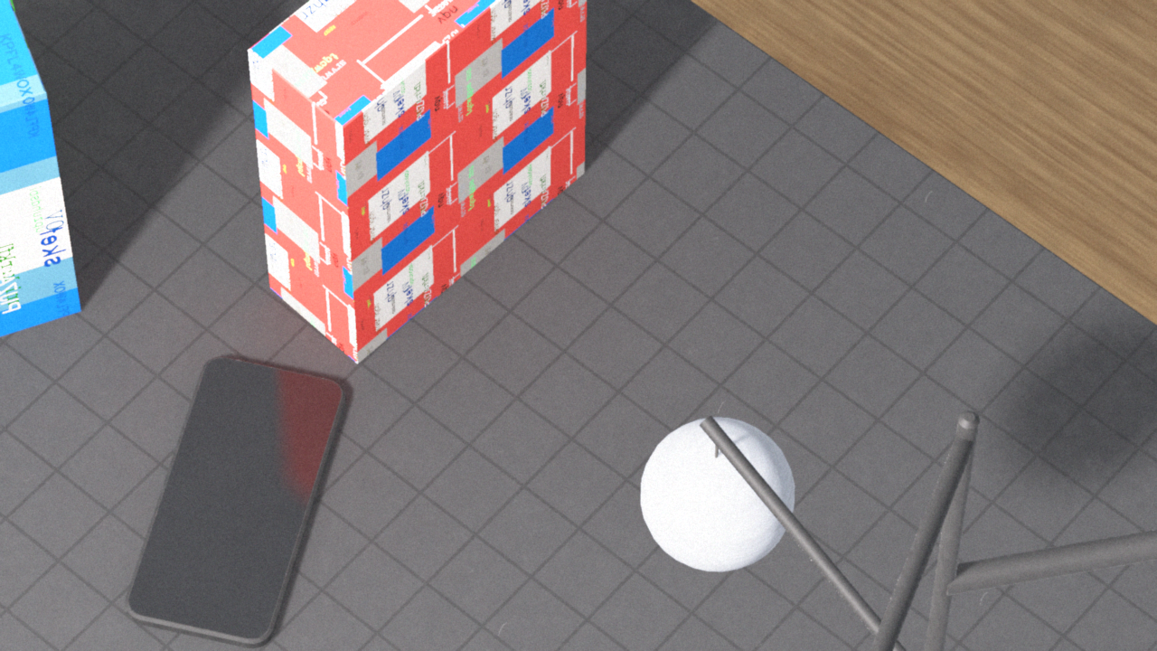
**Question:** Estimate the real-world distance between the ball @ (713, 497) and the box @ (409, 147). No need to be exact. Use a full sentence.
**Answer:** The straight-line distance between the ball @ (713, 497) and the box @ (409, 147) is 1 foot.

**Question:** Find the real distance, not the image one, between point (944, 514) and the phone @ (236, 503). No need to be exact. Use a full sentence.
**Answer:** The distance from point (944, 514) to the phone @ (236, 503) is 2 feet.

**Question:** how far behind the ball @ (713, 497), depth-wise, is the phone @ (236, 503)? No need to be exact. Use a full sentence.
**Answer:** The camera's distance to the phone @ (236, 503) is greater than its distance to the ball @ (713, 497) by 1 foot.

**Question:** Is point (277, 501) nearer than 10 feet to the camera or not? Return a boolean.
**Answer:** True

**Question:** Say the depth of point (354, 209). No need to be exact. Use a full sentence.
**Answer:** The camera depth at point (354, 209) is 7 feet.

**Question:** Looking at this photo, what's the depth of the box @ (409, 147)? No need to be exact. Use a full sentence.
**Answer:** The distance between the lens and the box @ (409, 147) is 7 feet.

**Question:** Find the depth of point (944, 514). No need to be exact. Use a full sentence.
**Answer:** In this image, the depth of point (944, 514) is roughly 6 feet.

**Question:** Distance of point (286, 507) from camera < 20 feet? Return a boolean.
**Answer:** True

